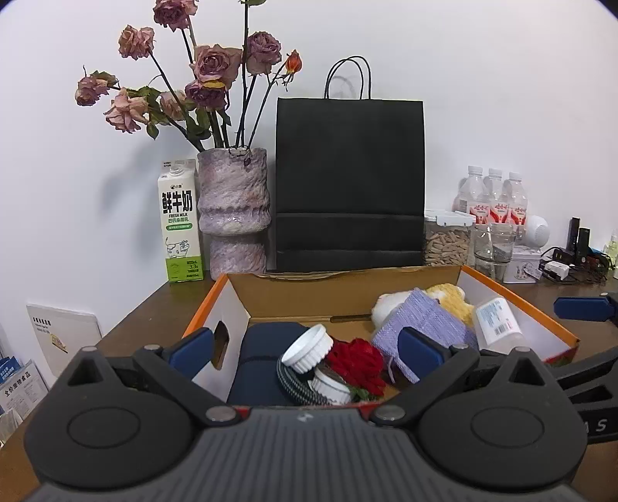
Question: The yellow-white plush at (452,297) nearer to the lens than the white ribbed cap at (307,348)? Answer yes or no.
Answer: no

Question: The milk carton at (180,224) nearer to the lens than the open cardboard box at (518,305)? Answer yes or no.
Answer: no

Question: The dark blue pouch at (257,363) nearer to the lens than the seed jar at (446,239)? Answer yes or no.
Answer: yes

Question: The purple knitted pouch at (425,321) nearer to the lens than the black paper bag at (350,185)? Answer yes or no.
Answer: yes

Question: The spot at pixel (192,177) nearer to the lens than the white bottle at (496,319)? Answer yes or no.
Answer: no

Question: The spot at pixel (115,278) nearer to the lens than the spot at pixel (265,344)? Answer yes or no.
Answer: no

Question: please estimate depth for the purple vase at (234,208)
Give it in centimeters.
Answer: 46.0

Question: At what distance from the camera does the spot at pixel (153,319) appear in centimeters?
Answer: 37.7

